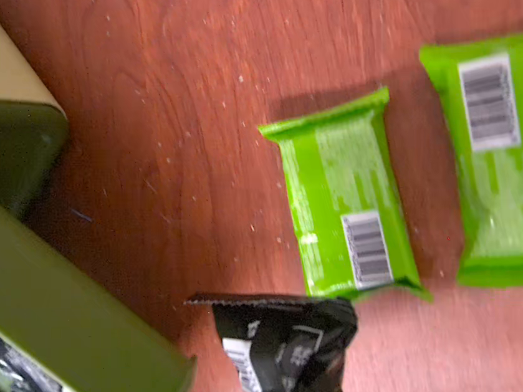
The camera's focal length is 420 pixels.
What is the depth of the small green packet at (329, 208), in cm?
15.9
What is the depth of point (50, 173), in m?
0.241
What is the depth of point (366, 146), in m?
0.146
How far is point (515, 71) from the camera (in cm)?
12.4
